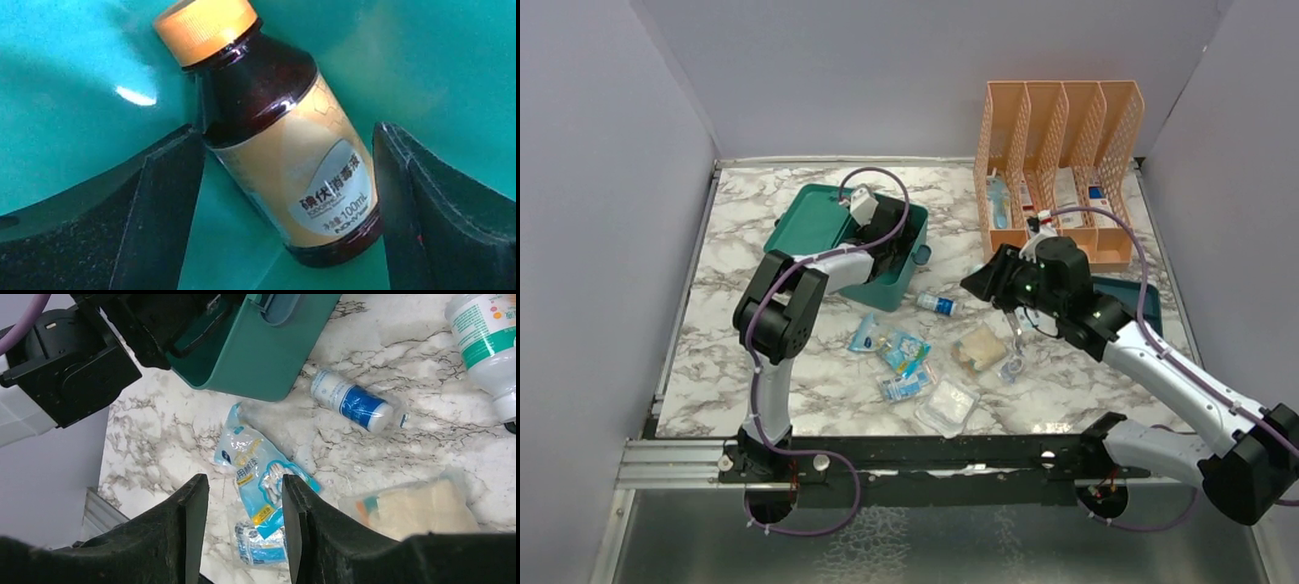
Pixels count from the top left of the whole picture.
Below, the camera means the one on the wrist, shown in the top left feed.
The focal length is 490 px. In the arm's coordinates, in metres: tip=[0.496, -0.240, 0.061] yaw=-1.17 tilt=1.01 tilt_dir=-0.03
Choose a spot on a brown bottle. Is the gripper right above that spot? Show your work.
Brown bottle: at (269, 103)
Where the gripper would land: (286, 133)
Error right in the image ≈ -0.009 m
Error up in the image ≈ 0.010 m
Image right, in the arm's axes = (cos(yaw), sin(yaw)) = (cos(-1.17), sin(-1.17)) = (0.390, -0.921)
Image up, in the arm's axes = (-sin(yaw), cos(yaw)) = (0.921, 0.390)
Move = error right · image right + error up · image up = -0.009 · (0.390, -0.921) + 0.010 · (0.921, 0.390) = (0.006, 0.012) m
Goal = tip + move = (0.496, -0.240) + (0.006, 0.012) = (0.502, -0.228) m
Distance to move = √(0.006² + 0.012²) = 0.013 m
Lined up (within 0.02 m)? 0.013 < 0.02, so yes
